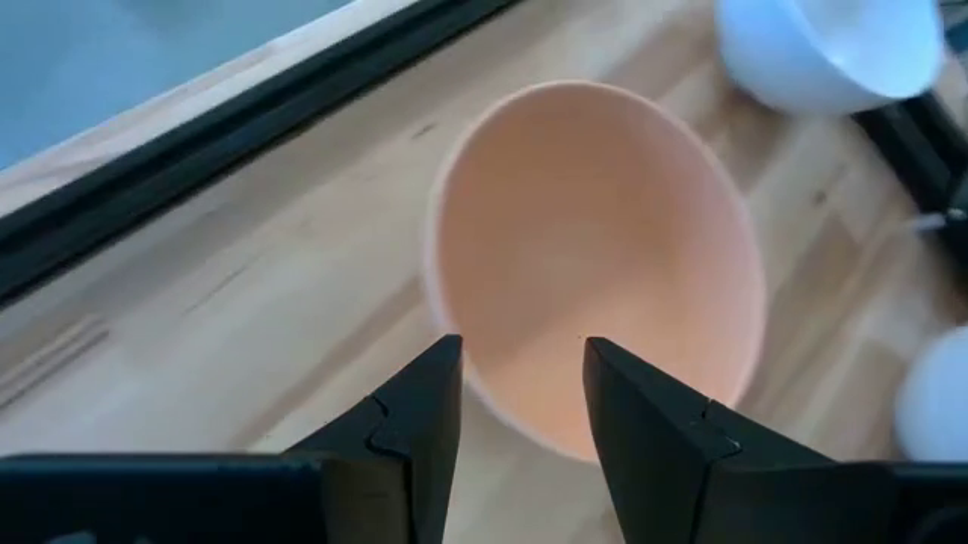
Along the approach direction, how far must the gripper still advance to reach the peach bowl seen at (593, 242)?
Approx. 149 mm.
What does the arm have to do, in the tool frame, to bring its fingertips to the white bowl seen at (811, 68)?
You'd move 176 mm to the right, 73 mm up and 207 mm forward.
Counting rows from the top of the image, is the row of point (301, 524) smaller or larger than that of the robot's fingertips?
The row number is larger for point (301, 524).
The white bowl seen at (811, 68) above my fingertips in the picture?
Yes.
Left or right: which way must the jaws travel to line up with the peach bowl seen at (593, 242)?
Right, I think.
